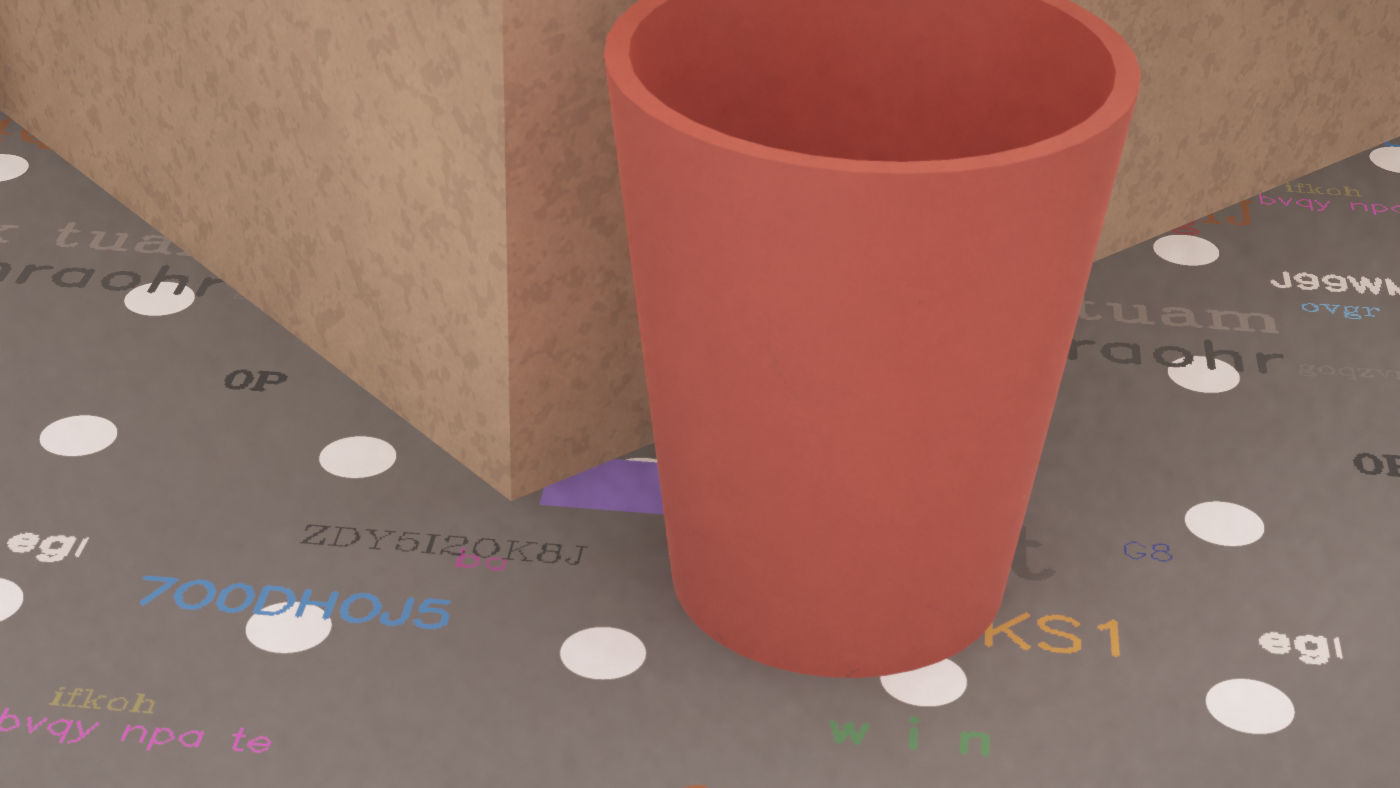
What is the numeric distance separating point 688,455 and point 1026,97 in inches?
2.58

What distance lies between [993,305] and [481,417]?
95mm

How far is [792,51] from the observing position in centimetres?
33.5

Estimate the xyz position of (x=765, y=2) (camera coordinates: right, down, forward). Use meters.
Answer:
(0.009, -0.052, 0.331)

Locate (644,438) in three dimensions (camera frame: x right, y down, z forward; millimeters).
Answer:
(-8, 7, 374)

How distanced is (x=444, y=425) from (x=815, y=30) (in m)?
0.083

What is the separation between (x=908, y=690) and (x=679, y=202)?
76 millimetres

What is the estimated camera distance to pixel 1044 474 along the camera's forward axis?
1.216 ft

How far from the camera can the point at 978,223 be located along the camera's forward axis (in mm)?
285

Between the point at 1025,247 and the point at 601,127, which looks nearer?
the point at 1025,247

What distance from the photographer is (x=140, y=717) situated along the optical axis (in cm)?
31.7

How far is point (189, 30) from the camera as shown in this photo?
395 mm

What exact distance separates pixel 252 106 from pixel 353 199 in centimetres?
2.9

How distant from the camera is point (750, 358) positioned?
0.299m

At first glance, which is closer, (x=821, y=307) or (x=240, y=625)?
(x=821, y=307)

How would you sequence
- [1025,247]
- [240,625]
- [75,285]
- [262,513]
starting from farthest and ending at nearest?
[75,285], [262,513], [240,625], [1025,247]

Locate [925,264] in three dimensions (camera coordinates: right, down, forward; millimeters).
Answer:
(26, -15, 286)

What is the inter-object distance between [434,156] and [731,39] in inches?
1.84

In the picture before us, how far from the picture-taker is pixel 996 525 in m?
0.321

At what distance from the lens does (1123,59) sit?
0.307 meters

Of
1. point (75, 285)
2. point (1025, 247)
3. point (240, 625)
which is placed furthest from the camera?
point (75, 285)

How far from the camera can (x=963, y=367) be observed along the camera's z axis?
11.73 inches
